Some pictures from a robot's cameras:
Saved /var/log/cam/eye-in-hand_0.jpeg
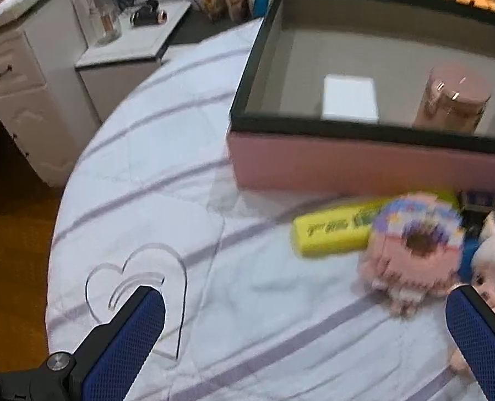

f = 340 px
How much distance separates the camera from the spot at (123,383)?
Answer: I'd say 8.0 centimeters.
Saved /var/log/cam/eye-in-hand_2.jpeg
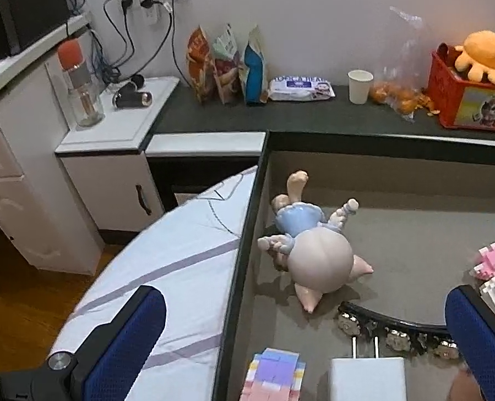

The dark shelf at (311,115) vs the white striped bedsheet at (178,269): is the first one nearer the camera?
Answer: no
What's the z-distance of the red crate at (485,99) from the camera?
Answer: It's 75.7 centimeters away.
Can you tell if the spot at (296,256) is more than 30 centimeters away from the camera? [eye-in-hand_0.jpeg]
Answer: no
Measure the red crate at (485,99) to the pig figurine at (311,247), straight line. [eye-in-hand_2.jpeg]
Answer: About 90.1 centimeters apart.
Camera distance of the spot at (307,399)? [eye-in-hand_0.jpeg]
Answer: Its depth is about 14.1 centimeters.
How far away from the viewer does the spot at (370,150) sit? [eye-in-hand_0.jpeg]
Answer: Somewhere near 17.6 centimeters.
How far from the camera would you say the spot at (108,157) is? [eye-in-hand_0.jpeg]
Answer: The camera is 24.9 centimeters from the spot at (108,157).
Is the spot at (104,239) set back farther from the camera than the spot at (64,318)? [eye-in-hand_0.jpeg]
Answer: yes
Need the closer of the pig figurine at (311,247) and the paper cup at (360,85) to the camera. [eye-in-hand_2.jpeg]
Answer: The pig figurine is nearer.
